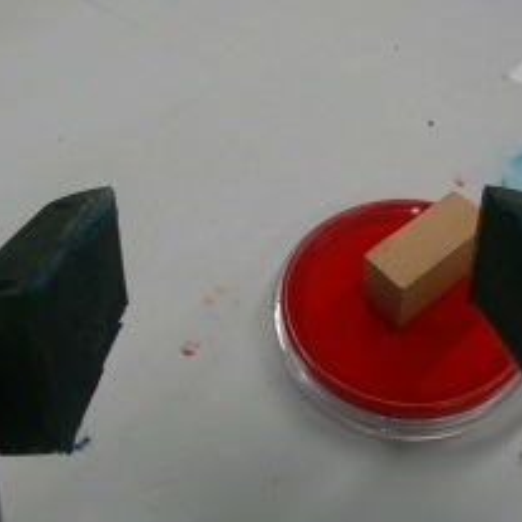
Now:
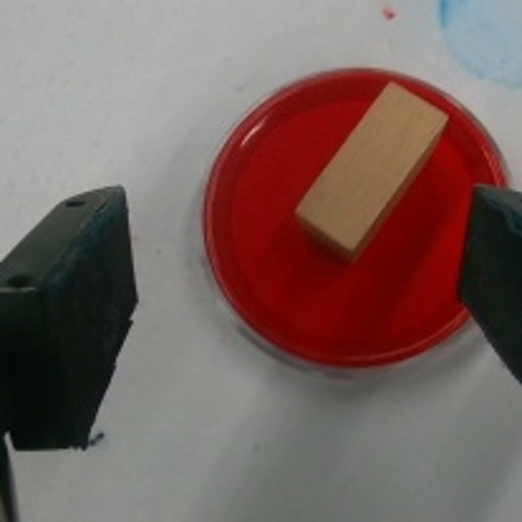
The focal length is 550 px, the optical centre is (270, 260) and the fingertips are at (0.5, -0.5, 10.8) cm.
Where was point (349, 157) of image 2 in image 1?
[412, 230]
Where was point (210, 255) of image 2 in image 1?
[283, 300]
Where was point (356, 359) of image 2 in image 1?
[396, 404]
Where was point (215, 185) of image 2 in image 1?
[298, 256]
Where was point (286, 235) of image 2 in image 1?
[347, 300]
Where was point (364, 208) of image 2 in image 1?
[418, 262]
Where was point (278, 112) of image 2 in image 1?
[361, 216]
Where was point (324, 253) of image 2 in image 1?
[377, 316]
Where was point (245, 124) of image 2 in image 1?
[333, 220]
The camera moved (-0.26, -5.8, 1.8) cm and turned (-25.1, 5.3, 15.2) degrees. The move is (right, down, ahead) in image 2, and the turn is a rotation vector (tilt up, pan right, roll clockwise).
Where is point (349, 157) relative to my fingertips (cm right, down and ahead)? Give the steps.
Same point in image 1: (412, 230)
Lens distortion: small
Without the rotation = (412, 230) rotated by (25.1, -5.3, -15.2) degrees = (326, -65)
Shift in y = -65 - 157 = -222 px
Pixels from centre = -65 - 260 = -325 px
Depth = (focal length · move down - pixels from centre · move ahead) / shift = (550 · (-5.8) - (-325) · 1.8) / (-222) = (-3190 - (-585)) / (-222) = -2605 / (-222) = 11.7 cm
Right of the camera = (x - centre x) · depth / focal length = (349 - 270) · 11.7 / 550 = 1.7 cm
Down from the camera = (y - centre y) · depth / focal length = (157 - 260) · 11.7 / 550 = -2.2 cm
Offset = (right, down, depth) - fingertips = (1.7, -2.2, 11.7) - (0.5, -0.5, 10.8) = (1.2, -1.7, 0.9) cm
Between the fingers? maybe
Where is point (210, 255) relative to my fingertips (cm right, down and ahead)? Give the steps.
Same point in image 1: (283, 300)
Lens distortion: small
Without the rotation = (283, 300) rotated by (25.1, -5.3, -15.2) degrees = (208, 54)
Shift in y = 54 - 255 = -201 px
Pixels from centre = 54 - 260 = -206 px
Depth = (focal length · move down - pixels from centre · move ahead) / shift = (550 · (-5.8) - (-206) · 1.8) / (-201) = (-3190 - (-370.8)) / (-201) = -2819.2 / (-201) = 14.0 cm
Right of the camera = (x - centre x) · depth / focal length = (210 - 270) · 14.0 / 550 = -1.5 cm
Down from the camera = (y - centre y) · depth / focal length = (255 - 260) · 14.0 / 550 = -0.1 cm
Offset = (right, down, depth) - fingertips = (-1.5, -0.1, 14.0) - (0.5, -0.5, 10.8) = (-2.0, 0.4, 3.2) cm
Between the fingers? no
